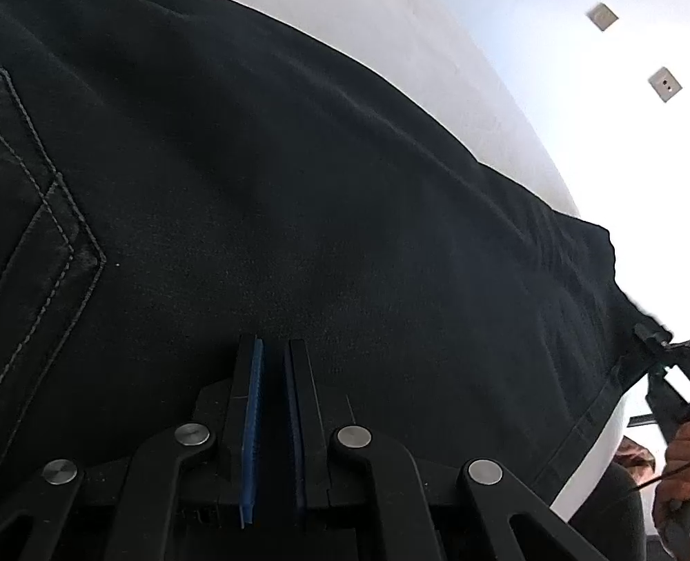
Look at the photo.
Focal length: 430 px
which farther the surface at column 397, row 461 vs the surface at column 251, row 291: surface at column 251, row 291
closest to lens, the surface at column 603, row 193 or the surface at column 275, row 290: surface at column 275, row 290
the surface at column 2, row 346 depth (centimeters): 7.9
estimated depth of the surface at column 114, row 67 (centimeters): 12.2
